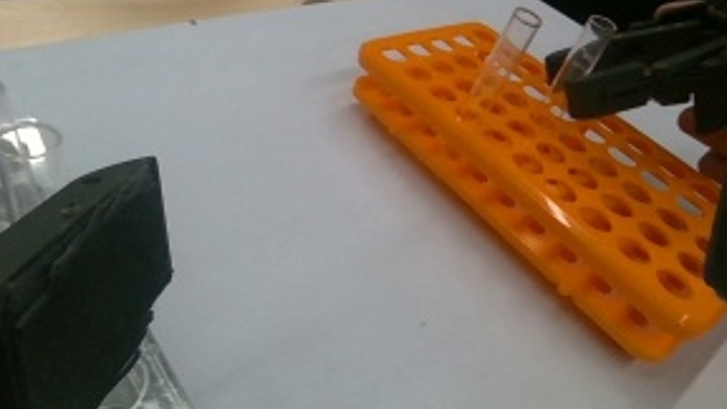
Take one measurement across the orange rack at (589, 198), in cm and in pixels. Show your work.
Real span ≈ 24.2 cm
Edges: (406, 34), (724, 315)
Apparent span = sqrt((724 - 406)^2 + (315 - 34)^2) = 424 px
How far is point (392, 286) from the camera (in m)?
0.271
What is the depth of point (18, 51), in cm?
33.6
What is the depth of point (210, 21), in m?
0.416
